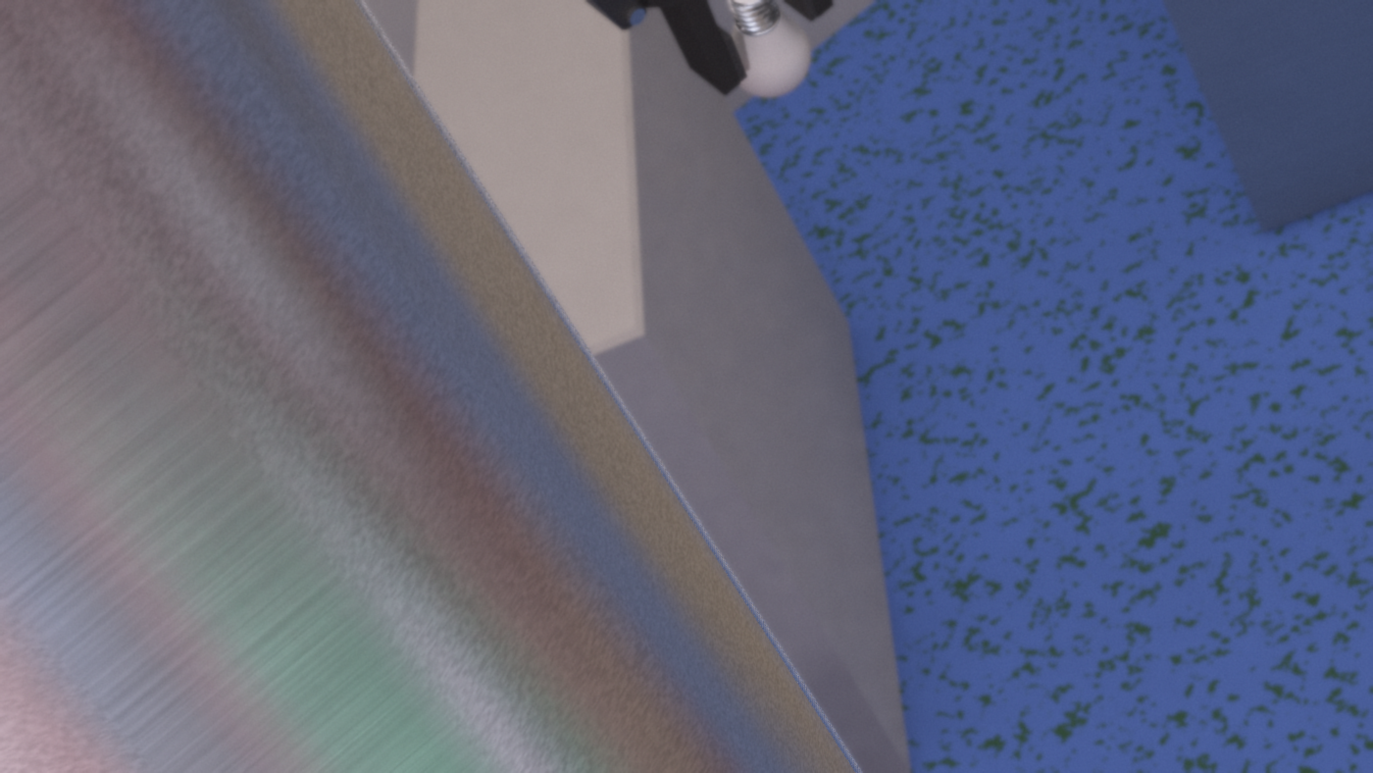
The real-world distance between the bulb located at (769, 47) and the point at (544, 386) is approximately 54 cm.
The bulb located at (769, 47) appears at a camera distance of 76 cm.
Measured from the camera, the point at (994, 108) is 255 cm away.
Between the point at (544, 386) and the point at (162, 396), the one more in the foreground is the point at (162, 396).
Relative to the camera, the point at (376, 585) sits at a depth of 21 cm.
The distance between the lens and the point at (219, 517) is 20 cm.
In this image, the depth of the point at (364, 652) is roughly 21 cm.
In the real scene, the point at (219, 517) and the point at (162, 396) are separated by 1 cm, point to point.
